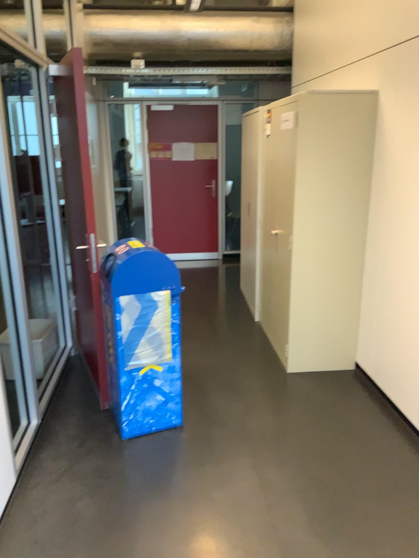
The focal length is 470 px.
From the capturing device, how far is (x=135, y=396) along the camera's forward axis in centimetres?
262

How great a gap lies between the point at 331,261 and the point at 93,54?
11.2 ft

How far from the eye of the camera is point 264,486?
7.39 feet

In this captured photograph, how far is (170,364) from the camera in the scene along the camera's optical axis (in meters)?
2.63

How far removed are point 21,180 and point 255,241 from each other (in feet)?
6.63

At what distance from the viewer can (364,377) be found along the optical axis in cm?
323

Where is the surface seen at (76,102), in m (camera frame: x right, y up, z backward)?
(-0.72, 0.93, -2.55)

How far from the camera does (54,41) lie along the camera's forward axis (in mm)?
4199

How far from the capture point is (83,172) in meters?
2.65

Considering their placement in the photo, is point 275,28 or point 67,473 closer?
point 67,473

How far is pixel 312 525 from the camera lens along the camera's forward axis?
2.02m

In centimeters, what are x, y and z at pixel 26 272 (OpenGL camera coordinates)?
(-132, 0, -336)

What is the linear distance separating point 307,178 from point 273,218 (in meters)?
0.62

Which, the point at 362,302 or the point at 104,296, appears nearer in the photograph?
the point at 104,296

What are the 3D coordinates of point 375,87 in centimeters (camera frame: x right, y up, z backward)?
(104, 116, -291)

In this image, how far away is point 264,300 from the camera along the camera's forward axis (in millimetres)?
3867

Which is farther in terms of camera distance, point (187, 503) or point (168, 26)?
point (168, 26)

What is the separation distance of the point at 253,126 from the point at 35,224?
2.18m

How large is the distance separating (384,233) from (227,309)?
6.94 feet

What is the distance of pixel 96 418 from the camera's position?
2.82 meters

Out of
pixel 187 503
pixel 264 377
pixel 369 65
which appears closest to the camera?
pixel 187 503

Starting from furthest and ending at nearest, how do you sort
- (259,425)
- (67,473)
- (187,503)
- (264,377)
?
1. (264,377)
2. (259,425)
3. (67,473)
4. (187,503)

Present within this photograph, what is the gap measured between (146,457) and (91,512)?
43 cm
